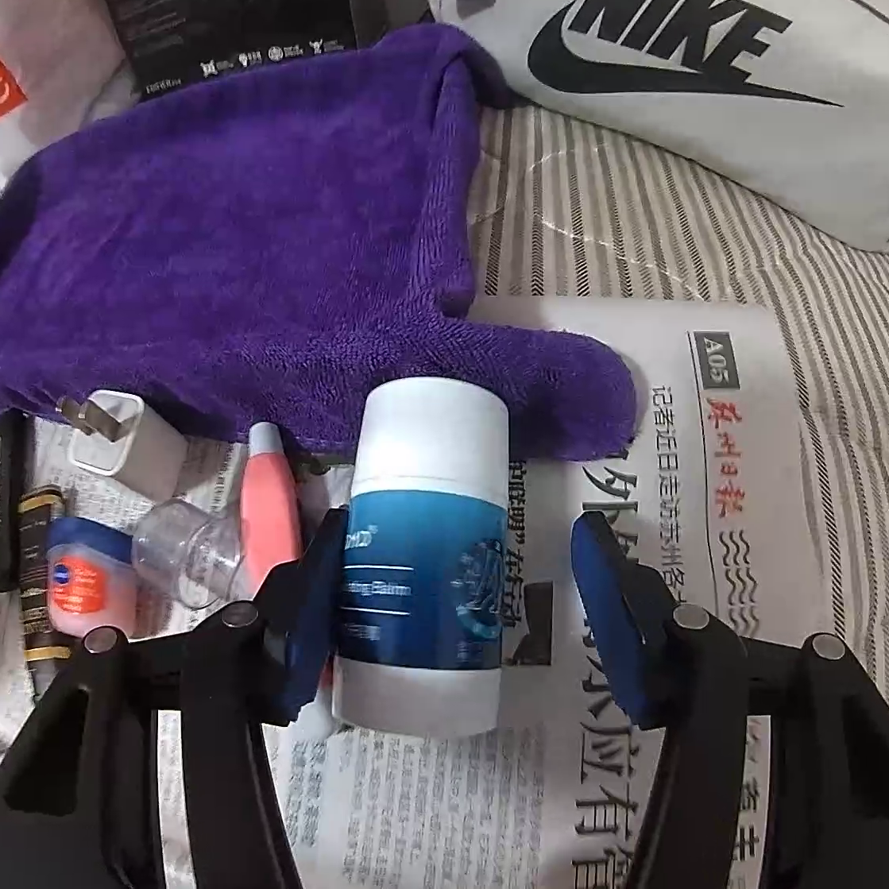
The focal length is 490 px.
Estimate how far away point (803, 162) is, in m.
0.162
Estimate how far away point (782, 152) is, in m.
0.165
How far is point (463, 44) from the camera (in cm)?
19.4
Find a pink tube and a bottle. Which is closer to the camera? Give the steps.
Pink tube: at (268, 500), depth ≈ 12.0 cm
Bottle: at (423, 539), depth ≈ 9.1 cm
Depths: 9.1 < 12.0
Answer: bottle
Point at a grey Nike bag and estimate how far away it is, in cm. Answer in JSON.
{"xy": [733, 40], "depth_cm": 13.9}
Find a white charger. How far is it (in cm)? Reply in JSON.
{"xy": [131, 440], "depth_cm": 11.5}
